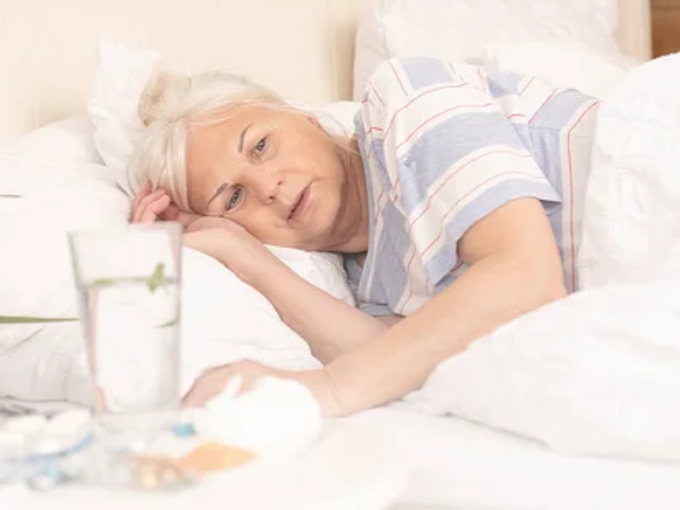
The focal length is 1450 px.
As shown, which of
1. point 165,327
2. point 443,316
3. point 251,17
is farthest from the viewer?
point 251,17

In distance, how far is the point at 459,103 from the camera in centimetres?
171

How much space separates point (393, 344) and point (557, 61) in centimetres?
124

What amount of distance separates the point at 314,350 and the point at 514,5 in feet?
4.33

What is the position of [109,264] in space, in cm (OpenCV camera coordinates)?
(-19, 1, 119)

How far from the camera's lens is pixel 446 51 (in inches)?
105

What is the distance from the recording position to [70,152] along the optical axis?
203 cm

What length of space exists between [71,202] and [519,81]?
1.90 ft

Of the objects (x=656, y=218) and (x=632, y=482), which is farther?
(x=656, y=218)

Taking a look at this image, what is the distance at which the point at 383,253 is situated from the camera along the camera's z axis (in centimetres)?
187

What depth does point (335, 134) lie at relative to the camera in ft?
6.40

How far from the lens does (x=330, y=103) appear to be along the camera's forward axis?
97.8 inches

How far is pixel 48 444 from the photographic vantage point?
1136 millimetres

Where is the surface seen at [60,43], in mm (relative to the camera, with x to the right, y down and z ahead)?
(-432, -327, 2250)

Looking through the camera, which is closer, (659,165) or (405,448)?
(405,448)

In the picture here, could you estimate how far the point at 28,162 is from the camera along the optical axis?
186cm

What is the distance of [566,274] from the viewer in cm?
175

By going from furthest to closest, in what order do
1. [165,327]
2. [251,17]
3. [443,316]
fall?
[251,17] → [443,316] → [165,327]

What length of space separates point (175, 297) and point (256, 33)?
1.41 metres

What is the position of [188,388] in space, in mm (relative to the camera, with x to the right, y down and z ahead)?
(-154, 136, 1486)

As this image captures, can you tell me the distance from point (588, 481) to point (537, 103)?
66 centimetres

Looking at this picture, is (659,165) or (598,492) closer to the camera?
(598,492)

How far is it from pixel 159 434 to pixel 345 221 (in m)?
0.73
